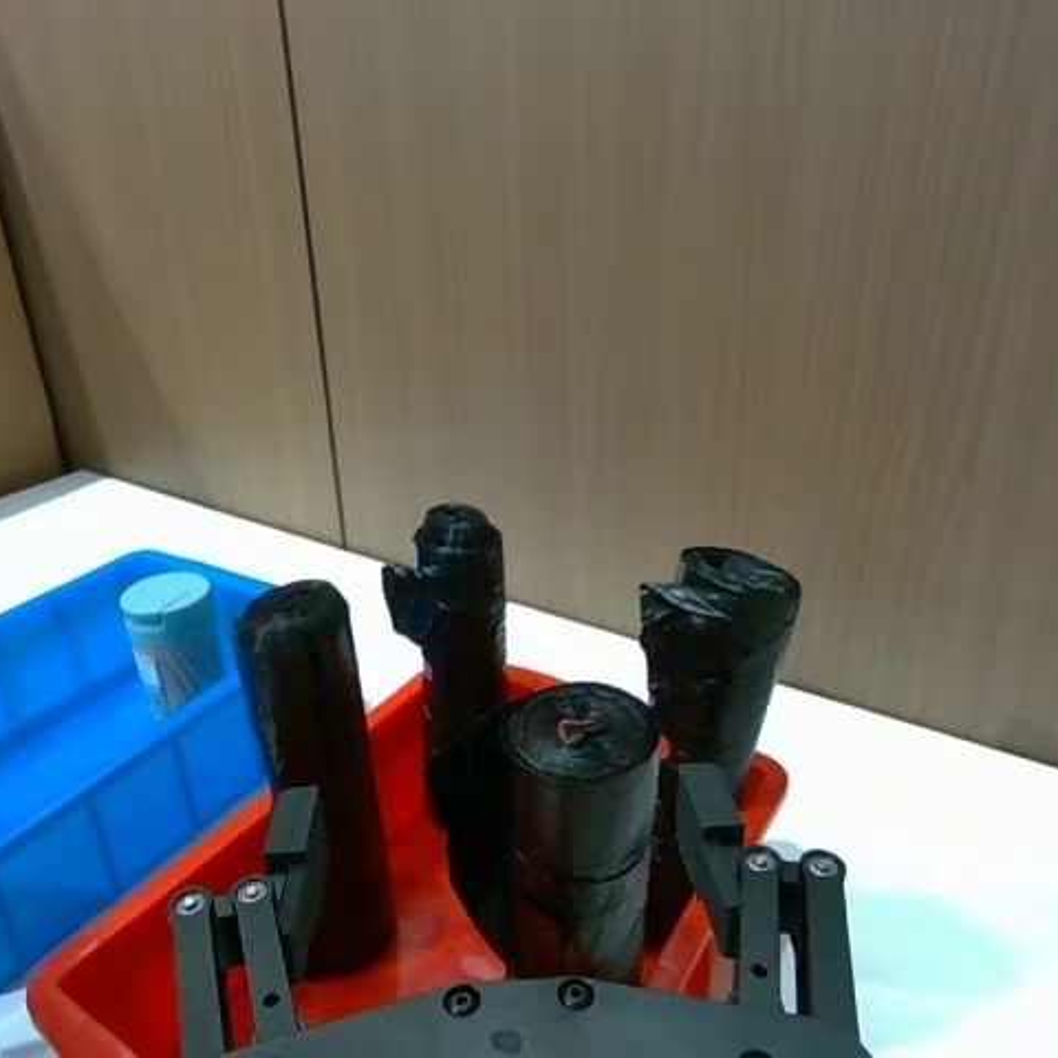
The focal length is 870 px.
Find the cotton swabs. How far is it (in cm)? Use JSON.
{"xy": [170, 640], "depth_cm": 48.1}
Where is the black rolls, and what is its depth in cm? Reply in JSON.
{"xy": [576, 849], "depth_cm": 23.2}
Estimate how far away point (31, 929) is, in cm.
36.0
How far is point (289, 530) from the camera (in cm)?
77.0
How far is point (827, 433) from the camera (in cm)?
46.7
